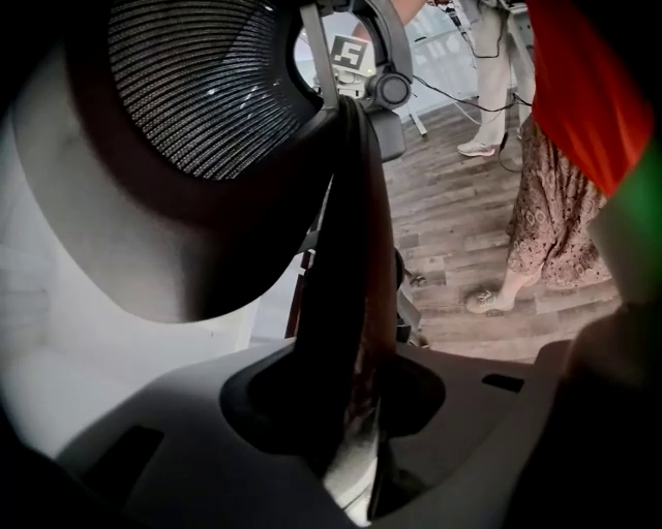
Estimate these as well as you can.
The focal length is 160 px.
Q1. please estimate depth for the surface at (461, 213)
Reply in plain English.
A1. The camera is 0.832 m from the surface at (461, 213).

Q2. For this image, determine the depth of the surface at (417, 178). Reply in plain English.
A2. I'd estimate 1.172 m.

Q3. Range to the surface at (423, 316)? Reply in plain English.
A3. It's roughly 0.811 m from the lens.

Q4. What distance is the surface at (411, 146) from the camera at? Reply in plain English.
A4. The surface at (411, 146) sits about 1.347 m away.

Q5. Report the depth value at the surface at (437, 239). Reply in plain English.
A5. 0.905 m from the camera.

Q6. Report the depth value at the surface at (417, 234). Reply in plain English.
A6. The depth is 1.014 m.

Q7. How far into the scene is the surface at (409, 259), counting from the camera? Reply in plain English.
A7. The surface at (409, 259) sits about 0.995 m away.

